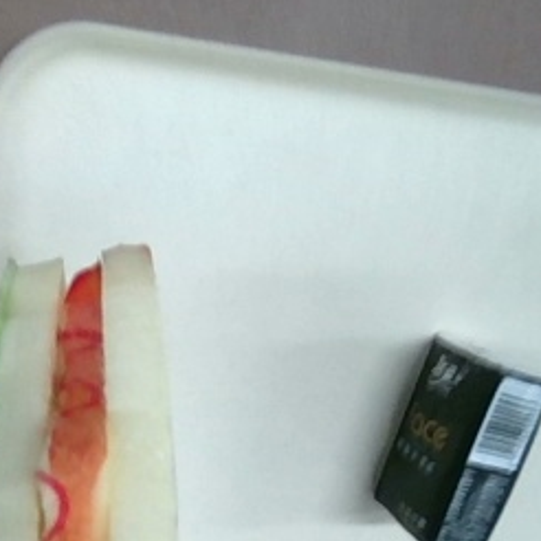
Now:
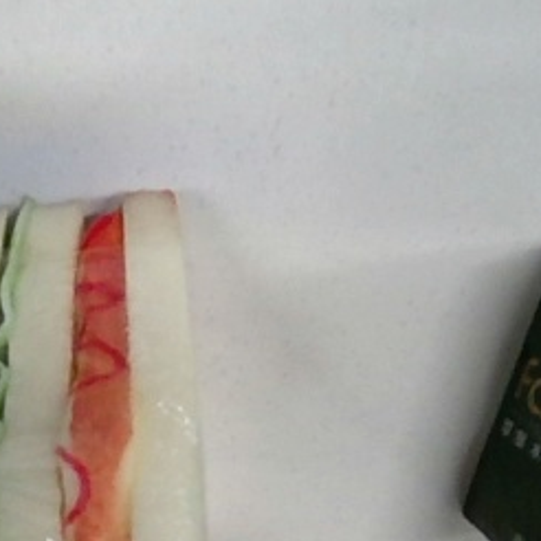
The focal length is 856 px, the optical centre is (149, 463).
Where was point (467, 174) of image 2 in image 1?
[381, 295]
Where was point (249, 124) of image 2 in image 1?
[260, 259]
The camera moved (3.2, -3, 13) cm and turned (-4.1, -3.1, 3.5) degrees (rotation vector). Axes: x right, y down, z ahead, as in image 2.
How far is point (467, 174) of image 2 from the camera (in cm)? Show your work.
Match in image 1: (381, 295)
Lens distortion: small
With the camera's turn undone = (381, 295) rotated by (4.1, 3.1, -3.5) degrees = (423, 211)
Parallax in x = 423 − 467 = -44 px
Pixels from centre = 423 − 149 = 274 px
Depth = (focal length × move right − pixels from centre × move ahead) / parallax = (856 × 3.2 − 274 × 13) / (-44) = (2739.2 − 3562) / (-44) = -822.8 / (-44) = 18.7 cm
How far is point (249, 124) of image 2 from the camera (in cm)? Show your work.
Match in image 1: (260, 259)
Lens distortion: small
With the camera's turn undone = (260, 259) rotated by (4.1, 3.1, -3.5) degrees = (295, 183)
Parallax in y = 183 − 124 = 59 px
Pixels from centre = 183 − 463 = -280 px
Depth = (focal length × move down − pixels from centre × move ahead) / parallax = (856 × (-3) − (-280) × 13) / 59 = (-2568 − (-3640)) / 59 = 1072 / 59 = 18.2 cm
